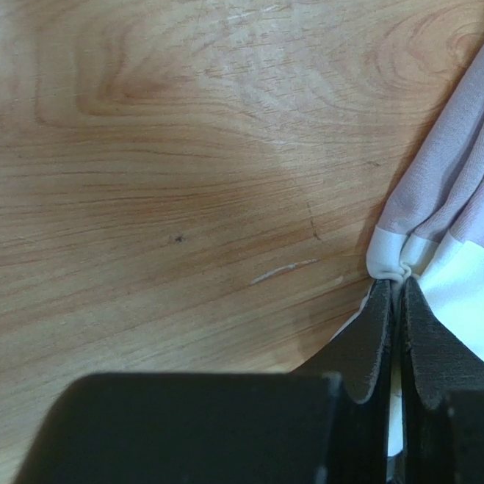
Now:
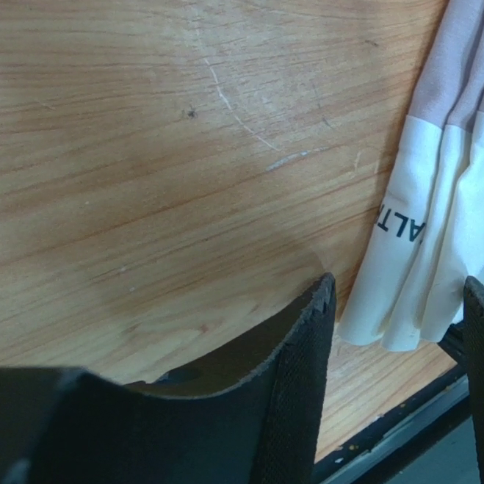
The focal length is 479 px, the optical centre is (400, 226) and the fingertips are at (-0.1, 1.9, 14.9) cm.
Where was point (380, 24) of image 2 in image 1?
[385, 146]
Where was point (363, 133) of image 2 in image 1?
[354, 244]
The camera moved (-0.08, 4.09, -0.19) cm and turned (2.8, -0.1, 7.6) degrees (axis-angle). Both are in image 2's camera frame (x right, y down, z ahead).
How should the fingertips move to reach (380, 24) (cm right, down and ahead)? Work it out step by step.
In image 1: (385, 146)
Lens distortion: small
Corrected for the turn = (385, 146) rotated by (-2.8, 0.1, -7.6) degrees = (377, 172)
Shift in y = 172 − 24 = 148 px
Pixels from centre = 172 − 226 = -54 px
Depth = (focal length × move down − pixels from centre × move ahead) / shift = (479 × 4.09 − (-54) × (-0.19)) / 148 = (1959.11 − 10.26) / 148 = 1948.85 / 148 = 13.2 cm
Right of the camera = (x − centre x) × depth / focal length = (380 − 400) × 13.2 / 479 = -0.6 cm
Down from the camera = (y − centre y) × depth / focal length = (24 − 226) × 13.2 / 479 = -5.6 cm
Offset = (right, down, depth) − fingertips = (-0.6, -5.6, 13.2) − (-0.1, 1.9, 14.9) = (-0.5, -7.5, -1.7) cm
Between the fingers? no
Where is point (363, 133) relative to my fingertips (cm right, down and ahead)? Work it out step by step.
In image 1: (354, 244)
Lens distortion: small
Corrected for the turn = (354, 244) rotated by (-2.8, 0.1, -7.6) degrees = (359, 273)
Shift in y = 273 − 133 = 140 px
Pixels from centre = 273 − 226 = 47 px
Depth = (focal length × move down − pixels from centre × move ahead) / shift = (479 × 4.09 − 47 × (-0.19)) / 140 = (1959.11 − (-8.93)) / 140 = 1968.04 / 140 = 14.1 cm
Right of the camera = (x − centre x) × depth / focal length = (363 − 400) × 14.1 / 479 = -1.1 cm
Down from the camera = (y − centre y) × depth / focal length = (133 − 226) × 14.1 / 479 = -2.7 cm
Offset = (right, down, depth) − fingertips = (-1.1, -2.7, 14.1) − (-0.1, 1.9, 14.9) = (-1.0, -4.6, -0.8) cm
Between the fingers? no
